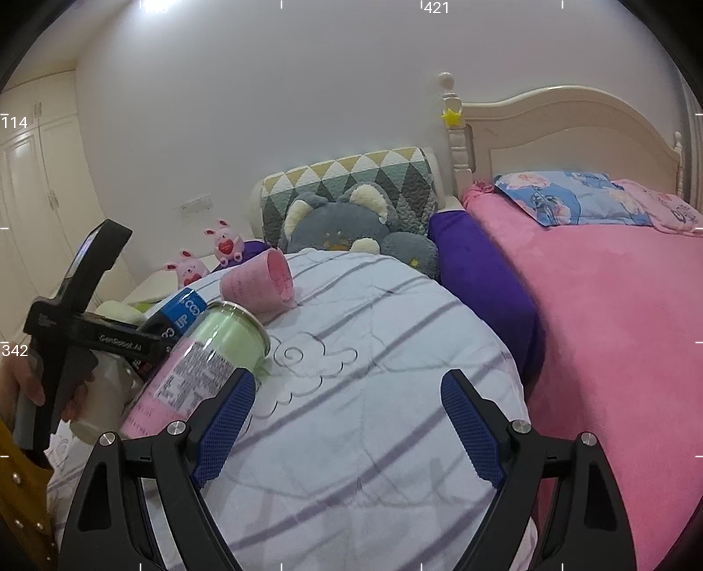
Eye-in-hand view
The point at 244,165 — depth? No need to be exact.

42 inches.

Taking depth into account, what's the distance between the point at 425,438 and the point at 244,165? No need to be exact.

50 inches.

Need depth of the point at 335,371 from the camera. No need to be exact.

8 inches.

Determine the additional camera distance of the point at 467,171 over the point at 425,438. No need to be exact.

31 inches.

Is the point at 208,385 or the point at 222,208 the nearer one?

The point at 208,385.

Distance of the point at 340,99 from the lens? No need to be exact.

34 inches.

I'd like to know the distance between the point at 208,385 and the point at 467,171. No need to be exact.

44 inches.

